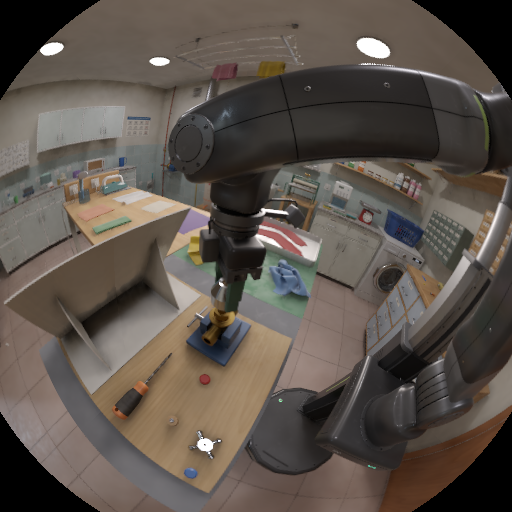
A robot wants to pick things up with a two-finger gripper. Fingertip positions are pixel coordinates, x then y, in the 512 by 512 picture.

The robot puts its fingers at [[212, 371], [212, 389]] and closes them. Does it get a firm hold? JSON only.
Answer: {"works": false, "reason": "slips"}

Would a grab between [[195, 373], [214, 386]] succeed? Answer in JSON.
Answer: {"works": true}

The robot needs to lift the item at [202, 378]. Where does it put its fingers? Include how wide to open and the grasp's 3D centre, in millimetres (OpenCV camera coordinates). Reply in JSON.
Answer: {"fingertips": [[194, 379], [215, 379]], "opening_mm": 47, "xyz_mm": [-109, 264, 313]}

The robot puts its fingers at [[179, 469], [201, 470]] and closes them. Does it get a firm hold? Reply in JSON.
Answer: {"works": true}

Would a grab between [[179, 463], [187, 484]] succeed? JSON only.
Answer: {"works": false, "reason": "slips"}

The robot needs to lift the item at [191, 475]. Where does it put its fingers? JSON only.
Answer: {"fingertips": [[178, 467], [203, 478]]}

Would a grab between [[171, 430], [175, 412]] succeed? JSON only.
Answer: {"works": true}

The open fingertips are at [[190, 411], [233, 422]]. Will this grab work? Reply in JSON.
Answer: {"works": false, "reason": "misses"}

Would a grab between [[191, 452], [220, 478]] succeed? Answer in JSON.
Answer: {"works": false, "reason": "finger_hits_object"}

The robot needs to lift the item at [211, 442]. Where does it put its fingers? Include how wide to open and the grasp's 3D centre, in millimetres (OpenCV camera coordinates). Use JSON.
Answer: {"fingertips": [[193, 429], [221, 456]], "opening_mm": 75, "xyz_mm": [-90, 346, 194]}

